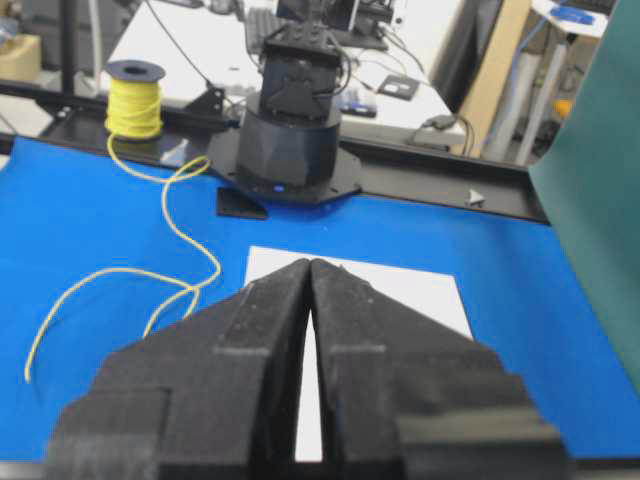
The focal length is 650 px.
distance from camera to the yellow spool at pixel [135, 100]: 82.6 cm
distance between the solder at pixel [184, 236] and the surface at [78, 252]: 10.6 cm
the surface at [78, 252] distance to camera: 61.8 cm
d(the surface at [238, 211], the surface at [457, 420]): 66.8 cm
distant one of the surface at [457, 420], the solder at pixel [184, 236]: the solder at pixel [184, 236]
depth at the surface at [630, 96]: 63.5 cm
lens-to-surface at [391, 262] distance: 69.6 cm
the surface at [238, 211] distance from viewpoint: 72.7 cm
